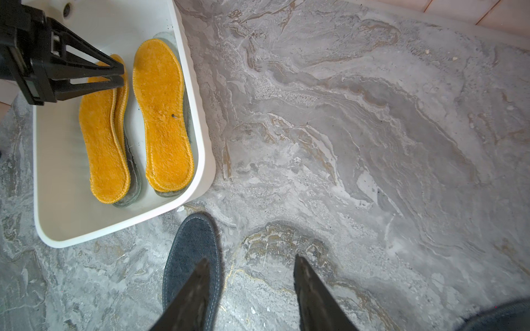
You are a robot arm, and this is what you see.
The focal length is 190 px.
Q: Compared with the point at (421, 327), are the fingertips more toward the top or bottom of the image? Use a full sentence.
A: The fingertips are closer to the top edge than the point at (421, 327).
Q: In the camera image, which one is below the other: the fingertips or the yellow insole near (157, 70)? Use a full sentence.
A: In the camera image, the fingertips are below the yellow insole near (157, 70).
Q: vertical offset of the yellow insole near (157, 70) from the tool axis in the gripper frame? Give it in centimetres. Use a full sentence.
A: The gripper's vertical error to the yellow insole near (157, 70), expressed in its own frame, is 8.0 cm up.
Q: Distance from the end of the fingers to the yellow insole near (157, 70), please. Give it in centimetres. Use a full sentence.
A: Measured at the fingertips, my distance to the yellow insole near (157, 70) is 29.6 cm.
